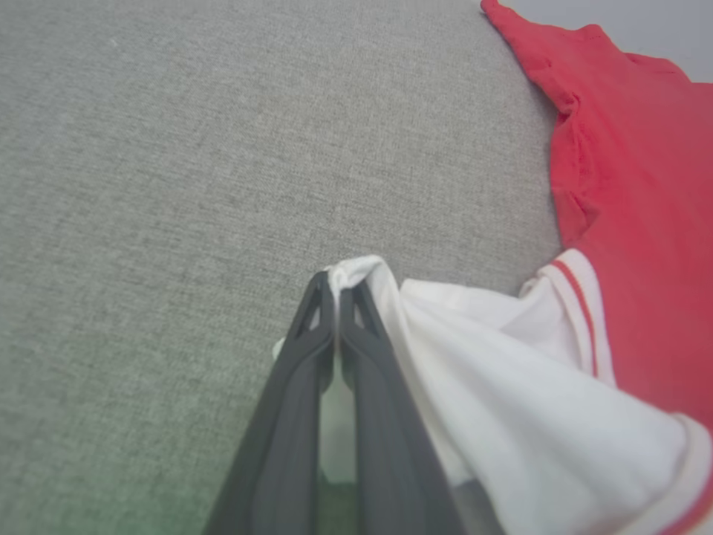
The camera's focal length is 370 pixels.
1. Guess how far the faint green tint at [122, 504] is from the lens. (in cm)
about 8.3 centimeters
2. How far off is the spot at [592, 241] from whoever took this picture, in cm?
about 13.9 centimeters
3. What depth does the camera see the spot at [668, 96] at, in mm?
about 225 millimeters
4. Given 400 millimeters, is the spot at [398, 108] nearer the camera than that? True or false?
true
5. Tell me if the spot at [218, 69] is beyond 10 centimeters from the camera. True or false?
true
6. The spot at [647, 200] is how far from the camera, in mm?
about 161 millimeters
